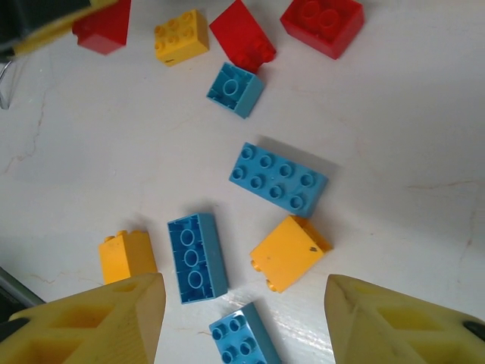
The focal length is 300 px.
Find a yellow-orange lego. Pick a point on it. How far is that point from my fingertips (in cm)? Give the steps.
Where the fingertips would meet: at (245, 288), depth ≈ 9.4 cm
Yellow-orange lego: at (290, 250), depth ≈ 18.3 cm
Ahead = object depth - fingertip depth = 18.3 - 9.4 = 8.9 cm
Right of the fingertips ≈ 2.9 cm
Down from the fingertips ≈ 0.9 cm
Distance = sqrt(ahead^2 + right^2 + down^2) = sqrt(8.9^2 + 2.9^2 + 0.9^2) = 9.4 cm
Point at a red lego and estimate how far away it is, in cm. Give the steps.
Position in the image: (241, 37)
Edge pixels: (225, 51), (259, 26)
Size in the image = sqrt((259 - 225)^2 + (51 - 26)^2) = 42 px
Physical size ≈ 3.1 cm
Depth = focal length * physical size / size in the image = 300 * 3.1 / 42 = 22.1 cm
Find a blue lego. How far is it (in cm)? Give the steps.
Position in the image: (198, 255)
Edge pixels: (190, 215), (205, 299)
Size in the image = sqrt((205 - 190)^2 + (299 - 215)^2) = 85 px
Physical size ≈ 6.3 cm
Depth = focal length * physical size / size in the image = 300 * 6.3 / 85 = 22.2 cm
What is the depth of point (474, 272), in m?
0.166
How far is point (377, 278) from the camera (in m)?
0.188
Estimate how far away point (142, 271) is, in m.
0.252
